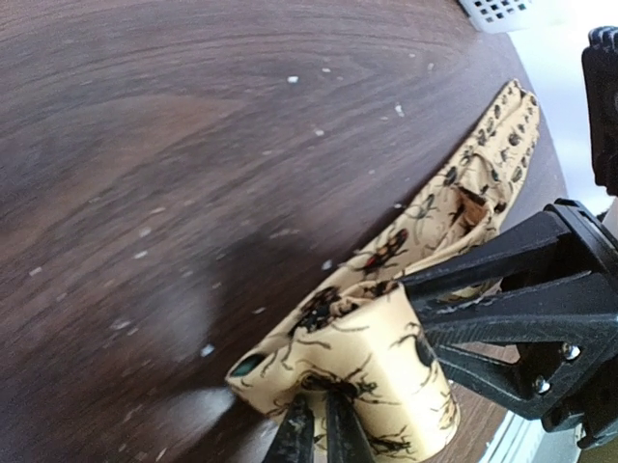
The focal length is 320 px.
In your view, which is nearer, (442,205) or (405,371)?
(405,371)

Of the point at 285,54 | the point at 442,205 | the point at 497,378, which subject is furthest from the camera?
the point at 442,205

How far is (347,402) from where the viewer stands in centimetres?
8.0

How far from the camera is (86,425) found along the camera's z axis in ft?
0.223

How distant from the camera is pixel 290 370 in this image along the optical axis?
0.085 m

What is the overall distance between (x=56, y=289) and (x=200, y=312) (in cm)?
4.5

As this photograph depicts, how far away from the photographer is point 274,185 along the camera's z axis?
115mm

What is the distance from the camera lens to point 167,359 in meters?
0.086

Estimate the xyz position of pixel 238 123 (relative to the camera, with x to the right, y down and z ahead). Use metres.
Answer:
(-0.028, -0.042, 0.109)

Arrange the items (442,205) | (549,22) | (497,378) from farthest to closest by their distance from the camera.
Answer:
(549,22)
(442,205)
(497,378)

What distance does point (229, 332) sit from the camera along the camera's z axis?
0.099 metres

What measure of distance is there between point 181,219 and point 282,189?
3.9cm

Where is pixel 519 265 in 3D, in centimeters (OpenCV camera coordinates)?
(7.7, 1.0, 10.9)

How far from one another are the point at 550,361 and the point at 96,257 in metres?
0.149

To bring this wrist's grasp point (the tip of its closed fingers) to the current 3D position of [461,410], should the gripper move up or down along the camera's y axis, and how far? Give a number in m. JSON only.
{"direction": "down", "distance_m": 0.053}

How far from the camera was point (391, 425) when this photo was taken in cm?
7.9

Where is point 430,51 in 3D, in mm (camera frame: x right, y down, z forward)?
(80, -136, 197)

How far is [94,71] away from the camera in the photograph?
7.9cm

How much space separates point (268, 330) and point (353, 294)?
3.4cm

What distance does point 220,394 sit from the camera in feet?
0.308

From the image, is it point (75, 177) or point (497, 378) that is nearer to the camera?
point (75, 177)

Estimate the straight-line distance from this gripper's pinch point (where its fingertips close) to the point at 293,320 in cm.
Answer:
3.0

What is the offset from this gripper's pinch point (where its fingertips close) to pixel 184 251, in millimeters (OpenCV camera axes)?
(-42, -49, 0)

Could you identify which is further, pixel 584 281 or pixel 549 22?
pixel 549 22

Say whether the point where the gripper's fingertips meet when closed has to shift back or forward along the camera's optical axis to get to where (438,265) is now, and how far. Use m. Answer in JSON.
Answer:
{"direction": "forward", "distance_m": 0.020}

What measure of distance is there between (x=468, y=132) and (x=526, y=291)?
0.528ft
